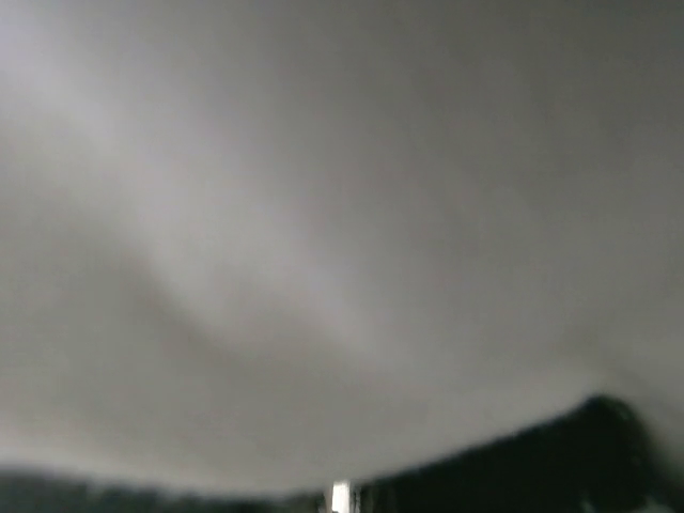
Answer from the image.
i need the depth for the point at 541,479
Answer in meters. 0.029 meters
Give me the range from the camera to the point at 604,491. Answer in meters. 0.029 meters
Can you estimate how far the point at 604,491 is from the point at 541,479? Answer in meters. 0.004 meters
